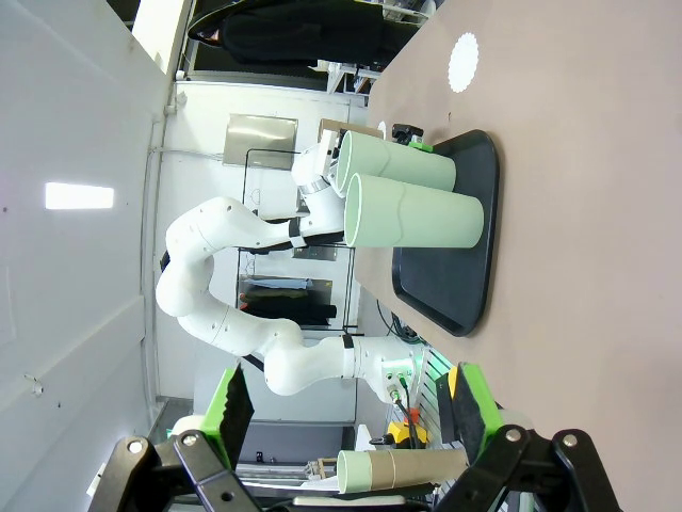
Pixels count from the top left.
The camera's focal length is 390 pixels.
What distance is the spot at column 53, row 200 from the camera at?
Maybe 2018mm.
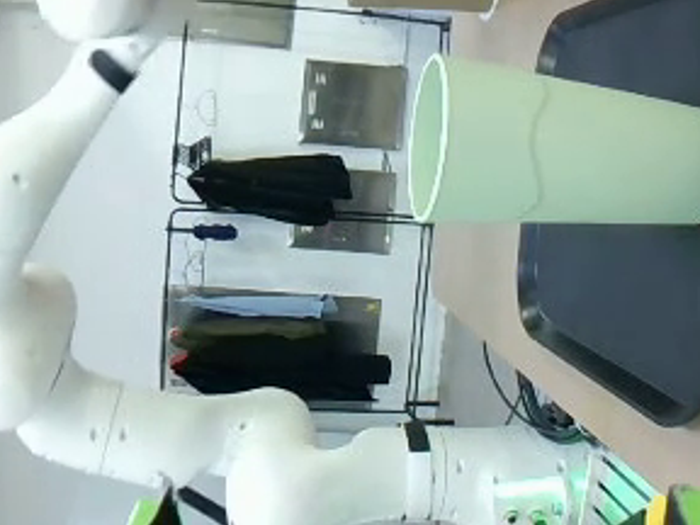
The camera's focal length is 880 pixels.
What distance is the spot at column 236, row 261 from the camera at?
Maybe 4269mm.
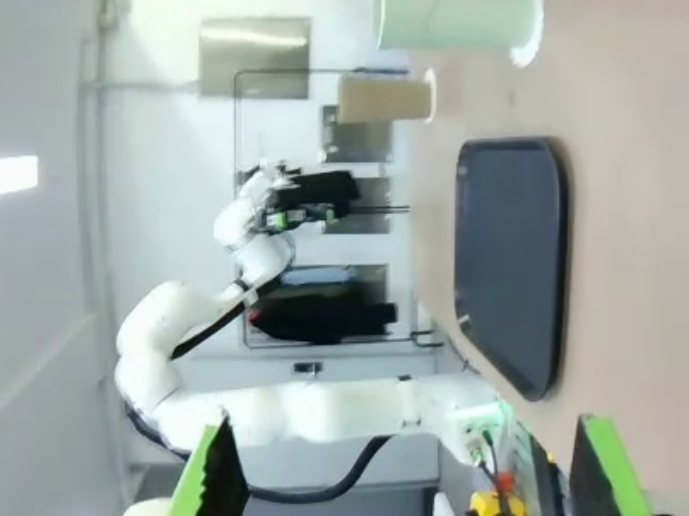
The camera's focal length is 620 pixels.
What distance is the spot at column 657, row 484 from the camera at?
Maybe 373mm.
